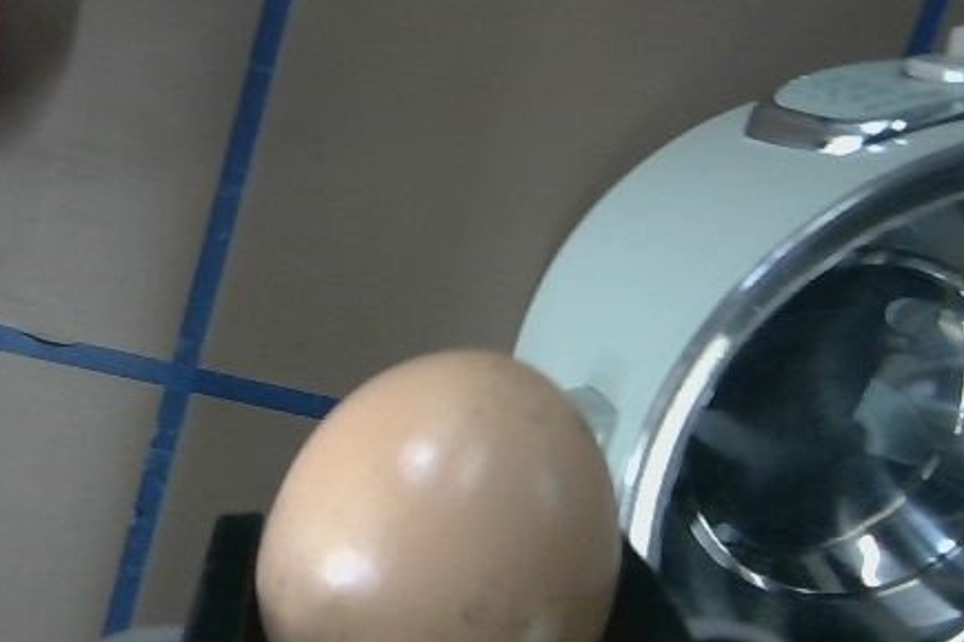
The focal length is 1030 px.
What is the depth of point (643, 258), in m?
0.312
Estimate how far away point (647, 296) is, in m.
0.296
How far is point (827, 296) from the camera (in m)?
0.366
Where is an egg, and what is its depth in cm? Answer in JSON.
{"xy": [438, 556], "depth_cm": 11.7}
